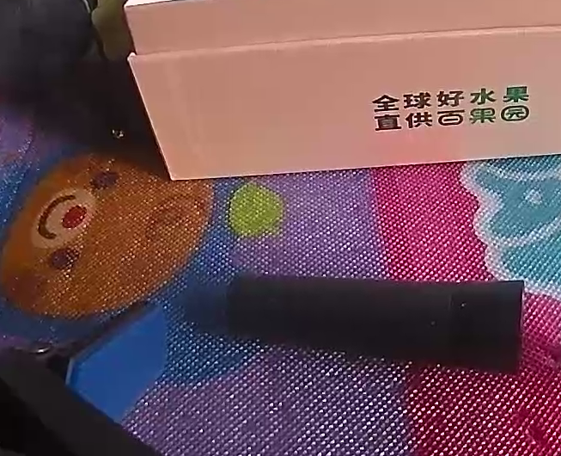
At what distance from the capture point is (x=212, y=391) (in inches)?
6.40

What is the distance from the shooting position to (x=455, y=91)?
7.27 inches

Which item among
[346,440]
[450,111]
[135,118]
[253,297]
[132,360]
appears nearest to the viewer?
[132,360]

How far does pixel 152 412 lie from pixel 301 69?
0.106 meters

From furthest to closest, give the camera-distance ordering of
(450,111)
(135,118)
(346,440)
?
(135,118) > (450,111) > (346,440)

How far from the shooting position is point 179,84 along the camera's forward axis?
19.4cm

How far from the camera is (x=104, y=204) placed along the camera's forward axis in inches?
8.76

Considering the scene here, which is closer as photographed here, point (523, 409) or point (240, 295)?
point (523, 409)

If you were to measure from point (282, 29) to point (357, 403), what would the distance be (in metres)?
0.105

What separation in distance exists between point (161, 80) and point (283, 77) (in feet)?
0.125

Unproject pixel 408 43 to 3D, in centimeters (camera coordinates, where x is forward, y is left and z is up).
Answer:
(17.5, -3.6, 5.3)

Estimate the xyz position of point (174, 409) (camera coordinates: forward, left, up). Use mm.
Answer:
(160, 28, -47)

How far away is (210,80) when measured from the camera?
192 millimetres

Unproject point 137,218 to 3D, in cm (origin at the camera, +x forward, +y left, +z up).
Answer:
(21.5, 4.8, 0.2)

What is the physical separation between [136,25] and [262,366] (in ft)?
0.343

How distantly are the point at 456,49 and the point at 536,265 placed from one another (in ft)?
0.217

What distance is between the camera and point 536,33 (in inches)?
6.54

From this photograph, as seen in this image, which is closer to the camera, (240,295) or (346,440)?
(346,440)

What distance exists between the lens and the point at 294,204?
207 millimetres

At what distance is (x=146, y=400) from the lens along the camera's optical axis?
0.537ft

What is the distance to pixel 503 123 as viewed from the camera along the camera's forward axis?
0.191m

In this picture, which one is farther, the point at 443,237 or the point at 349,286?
the point at 443,237

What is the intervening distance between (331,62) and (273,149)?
3.8cm
